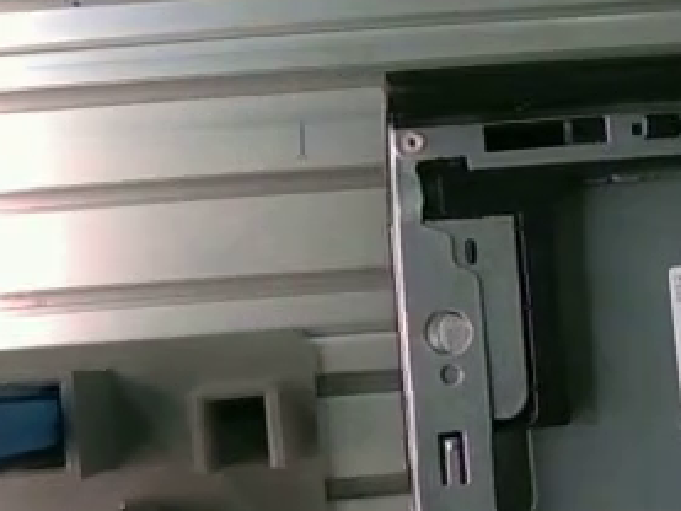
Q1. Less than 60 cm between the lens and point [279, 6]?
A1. yes

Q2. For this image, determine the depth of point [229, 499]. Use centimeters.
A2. Roughly 36.8 cm.

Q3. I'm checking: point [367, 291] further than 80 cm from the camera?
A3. no

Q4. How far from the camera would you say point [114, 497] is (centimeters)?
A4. Looks like 36.9 cm.

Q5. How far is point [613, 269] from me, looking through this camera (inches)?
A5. Maybe 8.6 in.

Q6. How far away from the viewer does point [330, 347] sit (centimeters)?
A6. The camera is 37.8 cm from point [330, 347].

